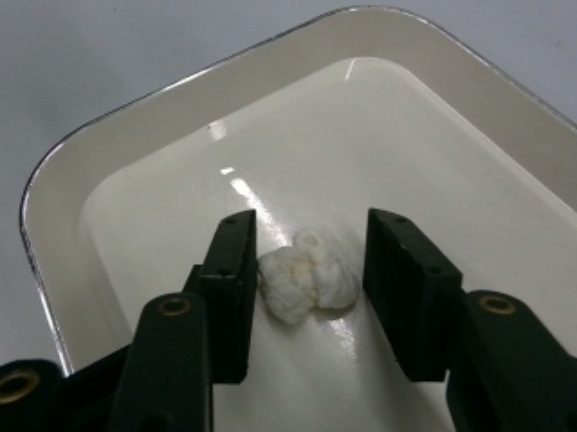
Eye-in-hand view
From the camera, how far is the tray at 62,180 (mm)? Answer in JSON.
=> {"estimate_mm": 120}
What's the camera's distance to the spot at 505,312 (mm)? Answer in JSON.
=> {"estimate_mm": 64}
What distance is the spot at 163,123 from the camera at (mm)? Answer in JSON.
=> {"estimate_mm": 134}
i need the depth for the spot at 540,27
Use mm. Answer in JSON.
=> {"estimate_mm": 168}
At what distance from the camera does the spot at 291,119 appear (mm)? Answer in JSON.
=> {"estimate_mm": 144}
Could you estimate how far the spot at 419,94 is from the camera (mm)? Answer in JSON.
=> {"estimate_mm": 148}
